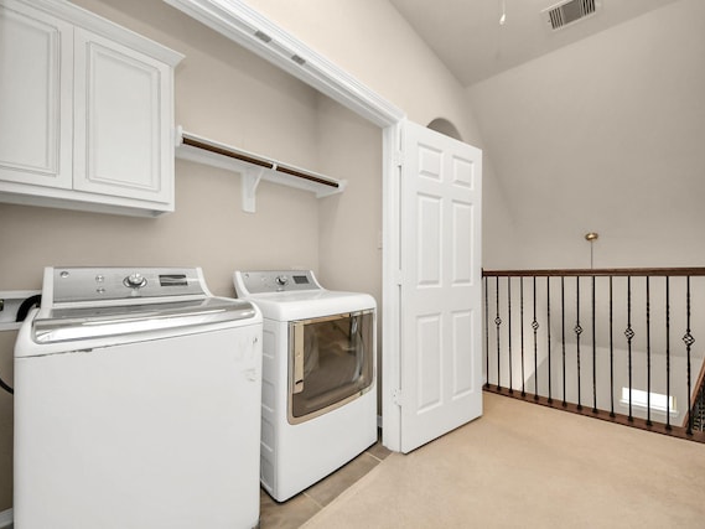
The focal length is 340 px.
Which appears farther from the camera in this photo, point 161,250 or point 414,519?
point 161,250

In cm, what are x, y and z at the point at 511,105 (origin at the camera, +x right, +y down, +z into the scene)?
(146, -146, 306)

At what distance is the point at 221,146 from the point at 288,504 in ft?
6.14

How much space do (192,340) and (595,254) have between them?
4.12 m

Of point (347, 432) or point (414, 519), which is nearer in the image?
point (414, 519)

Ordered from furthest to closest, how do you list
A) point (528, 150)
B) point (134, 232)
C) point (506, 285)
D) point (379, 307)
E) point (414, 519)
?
point (506, 285)
point (528, 150)
point (379, 307)
point (134, 232)
point (414, 519)

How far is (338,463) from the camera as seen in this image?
1860 millimetres

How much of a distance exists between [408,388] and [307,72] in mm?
1785

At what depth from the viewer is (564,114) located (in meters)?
2.95

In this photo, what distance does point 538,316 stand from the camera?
4.43m

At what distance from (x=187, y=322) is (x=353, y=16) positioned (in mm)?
1756

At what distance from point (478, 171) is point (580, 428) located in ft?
6.26

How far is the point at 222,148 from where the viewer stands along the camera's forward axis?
1960mm

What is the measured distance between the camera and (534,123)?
3.11m

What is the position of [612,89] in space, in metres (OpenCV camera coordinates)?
(2.11, -1.42, 2.66)

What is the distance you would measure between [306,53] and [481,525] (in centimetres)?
220

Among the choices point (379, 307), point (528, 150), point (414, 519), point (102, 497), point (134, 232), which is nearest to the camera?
point (102, 497)

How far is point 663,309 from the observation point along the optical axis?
367 centimetres

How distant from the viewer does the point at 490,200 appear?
369cm

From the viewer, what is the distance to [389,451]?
2.05 meters

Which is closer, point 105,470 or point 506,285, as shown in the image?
point 105,470

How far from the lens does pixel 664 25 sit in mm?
2236

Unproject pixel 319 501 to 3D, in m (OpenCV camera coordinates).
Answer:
(-0.16, 1.13, 1.64)
